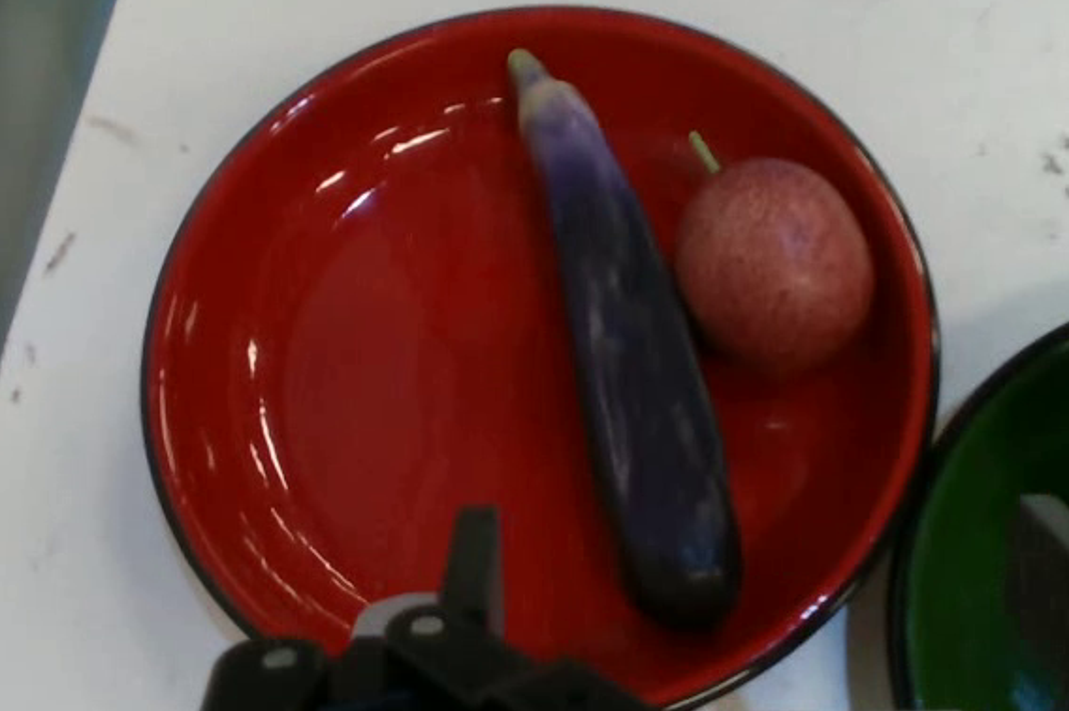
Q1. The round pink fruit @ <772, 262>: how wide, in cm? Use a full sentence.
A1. For the round pink fruit @ <772, 262>, the width is 5.5cm.

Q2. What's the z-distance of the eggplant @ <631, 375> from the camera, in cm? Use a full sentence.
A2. From where the picture was taken, the eggplant @ <631, 375> is about 33.4cm away.

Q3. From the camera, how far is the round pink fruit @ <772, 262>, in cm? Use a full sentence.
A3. Seen from the camera, the round pink fruit @ <772, 262> lies at a depth of 32.3cm.

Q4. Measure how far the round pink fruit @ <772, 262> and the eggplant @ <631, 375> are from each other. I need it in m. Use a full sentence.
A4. distance from the round pink fruit @ <772, 262> to the eggplant @ <631, 375> is roughly 0.052m

